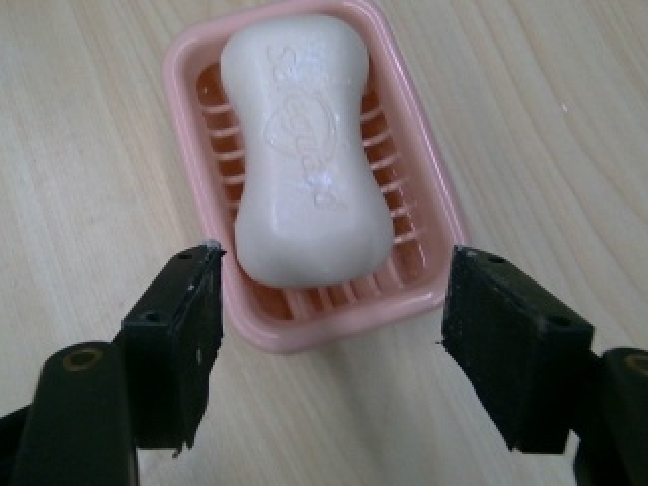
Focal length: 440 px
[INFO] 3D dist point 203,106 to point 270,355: 3.8 inches
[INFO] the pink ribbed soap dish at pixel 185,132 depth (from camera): 5.9 inches
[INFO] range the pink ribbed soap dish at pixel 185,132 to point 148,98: 2.0 inches
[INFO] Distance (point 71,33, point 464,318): 7.9 inches
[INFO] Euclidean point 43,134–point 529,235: 8.2 inches
